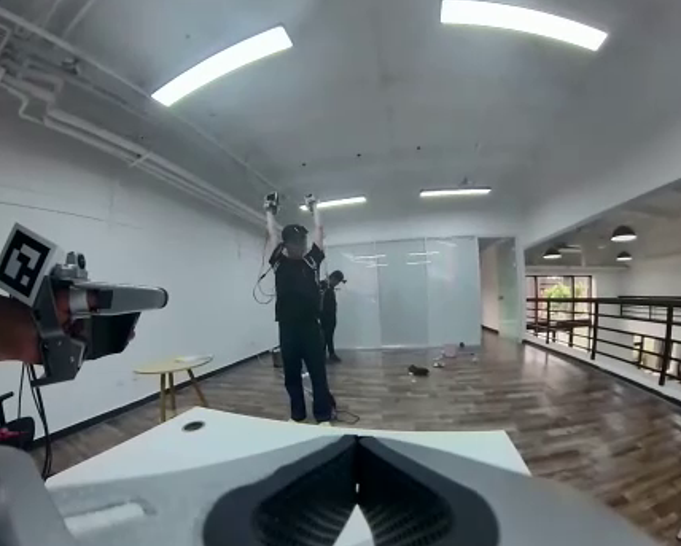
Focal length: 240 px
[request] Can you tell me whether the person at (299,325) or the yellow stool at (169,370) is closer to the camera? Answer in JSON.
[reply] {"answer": "yellow stool"}
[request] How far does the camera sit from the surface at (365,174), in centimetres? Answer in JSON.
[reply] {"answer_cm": 446.1}
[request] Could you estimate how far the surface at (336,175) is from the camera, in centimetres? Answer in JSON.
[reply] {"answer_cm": 442.5}
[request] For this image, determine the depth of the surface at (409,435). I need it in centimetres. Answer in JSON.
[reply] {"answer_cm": 41.8}
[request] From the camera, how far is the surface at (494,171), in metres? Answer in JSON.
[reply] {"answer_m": 4.073}
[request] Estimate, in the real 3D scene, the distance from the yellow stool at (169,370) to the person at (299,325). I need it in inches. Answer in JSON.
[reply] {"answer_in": 36.1}
